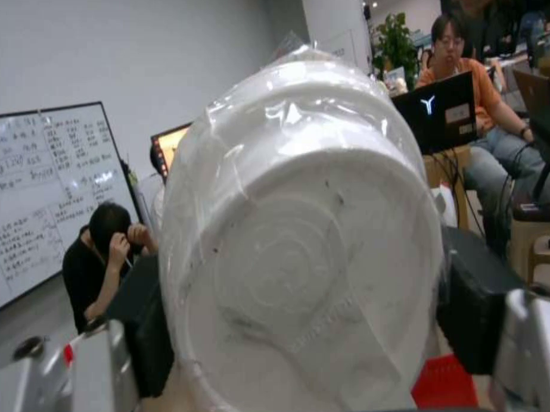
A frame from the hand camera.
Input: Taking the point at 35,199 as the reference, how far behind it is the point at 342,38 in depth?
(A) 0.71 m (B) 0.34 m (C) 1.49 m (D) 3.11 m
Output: D
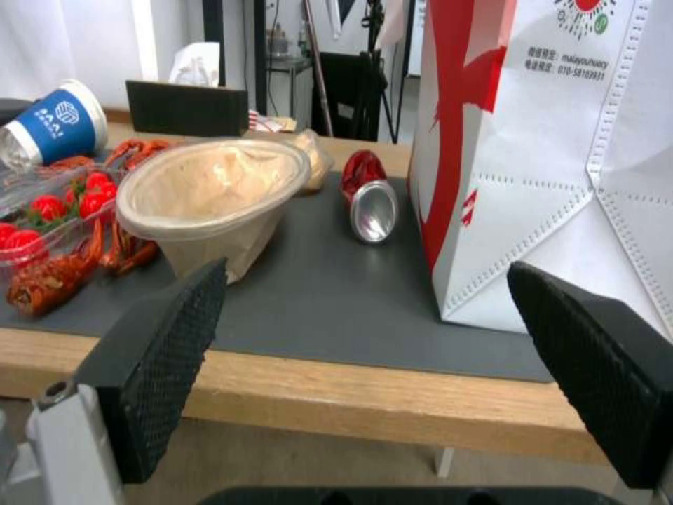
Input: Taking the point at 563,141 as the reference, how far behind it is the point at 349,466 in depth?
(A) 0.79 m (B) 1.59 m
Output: A
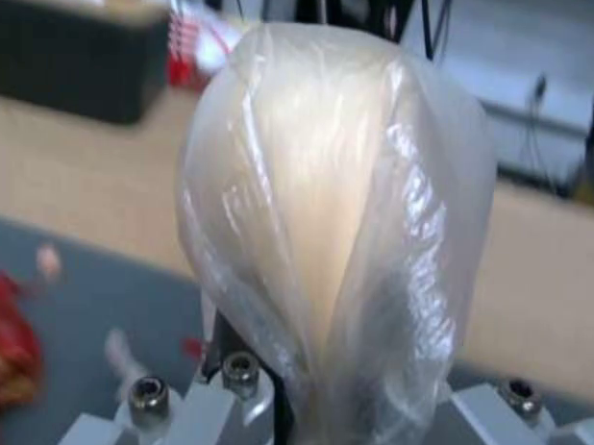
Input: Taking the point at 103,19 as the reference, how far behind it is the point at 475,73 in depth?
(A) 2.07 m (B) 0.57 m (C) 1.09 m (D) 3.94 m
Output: A
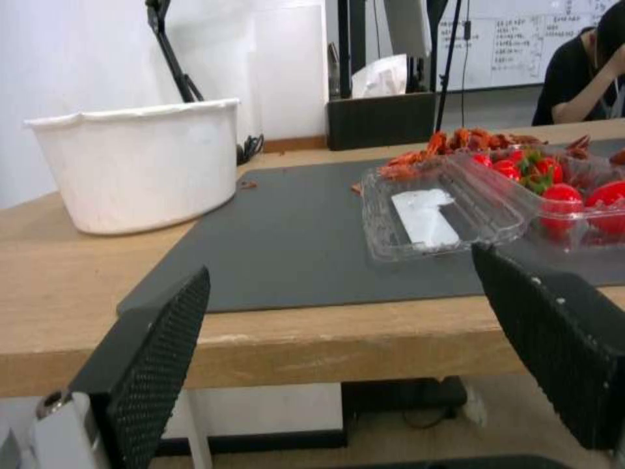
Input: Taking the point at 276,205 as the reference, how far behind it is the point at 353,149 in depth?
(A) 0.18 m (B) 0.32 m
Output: B
